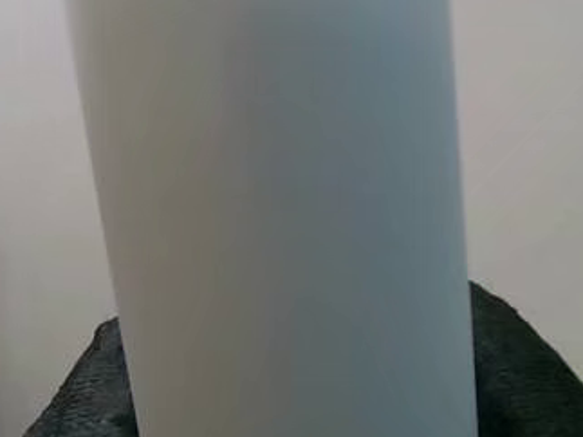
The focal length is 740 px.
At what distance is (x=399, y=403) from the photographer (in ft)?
0.191

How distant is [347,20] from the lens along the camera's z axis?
2.24 inches

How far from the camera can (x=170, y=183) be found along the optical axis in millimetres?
56

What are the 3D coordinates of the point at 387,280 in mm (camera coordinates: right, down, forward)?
(7, 5, 57)

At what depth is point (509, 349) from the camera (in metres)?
0.072

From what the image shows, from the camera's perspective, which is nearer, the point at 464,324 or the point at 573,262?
the point at 464,324

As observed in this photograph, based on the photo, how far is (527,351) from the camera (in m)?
0.071

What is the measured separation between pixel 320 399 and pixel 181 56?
2.8 centimetres

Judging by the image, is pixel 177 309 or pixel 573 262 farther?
pixel 573 262

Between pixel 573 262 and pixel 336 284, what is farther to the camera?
pixel 573 262

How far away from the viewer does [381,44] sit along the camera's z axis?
0.189 feet

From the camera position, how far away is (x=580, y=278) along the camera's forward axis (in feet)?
1.540

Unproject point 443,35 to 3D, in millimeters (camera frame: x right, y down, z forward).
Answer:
(12, -15, 62)

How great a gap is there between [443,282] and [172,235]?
22 millimetres

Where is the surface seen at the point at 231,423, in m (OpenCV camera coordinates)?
(-0.005, 0.016, 0.057)

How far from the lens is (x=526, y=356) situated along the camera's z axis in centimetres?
7.0

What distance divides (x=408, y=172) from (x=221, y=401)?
0.023 m

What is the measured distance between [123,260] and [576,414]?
40 mm

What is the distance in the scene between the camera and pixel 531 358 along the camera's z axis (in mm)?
70

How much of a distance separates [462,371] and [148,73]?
35 mm
